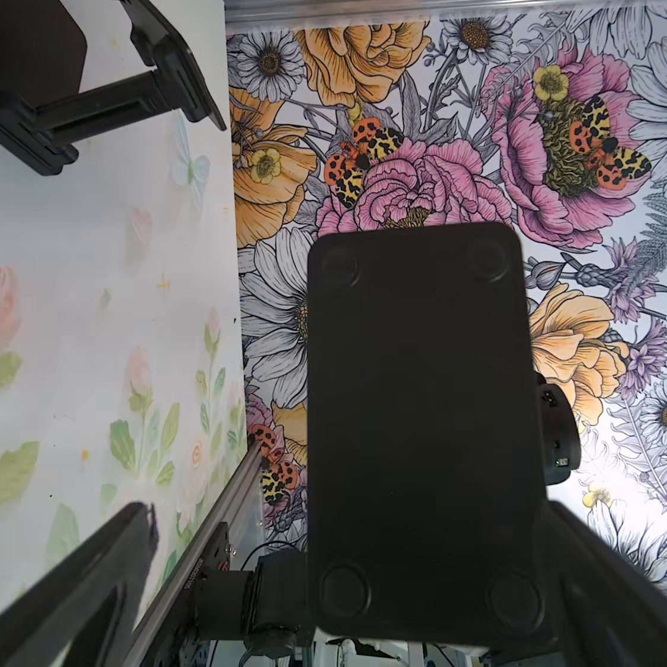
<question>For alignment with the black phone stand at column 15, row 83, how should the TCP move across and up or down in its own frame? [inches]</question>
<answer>The in-plane displacement from the gripper axis to the black phone stand at column 15, row 83 amounts to 8.0 inches left and 3.5 inches up.</answer>
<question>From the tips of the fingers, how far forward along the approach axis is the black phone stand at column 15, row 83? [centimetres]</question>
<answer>Looks like 21.0 centimetres.</answer>
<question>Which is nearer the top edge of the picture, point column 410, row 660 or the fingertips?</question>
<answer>The fingertips are nearer the top of the picture than point column 410, row 660.</answer>
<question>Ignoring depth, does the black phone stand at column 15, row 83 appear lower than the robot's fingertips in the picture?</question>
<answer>No.</answer>
